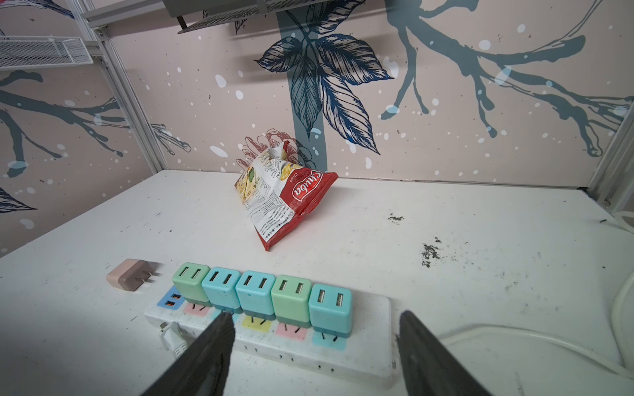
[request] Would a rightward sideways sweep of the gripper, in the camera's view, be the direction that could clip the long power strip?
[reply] Yes
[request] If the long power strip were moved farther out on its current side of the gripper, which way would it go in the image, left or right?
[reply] Right
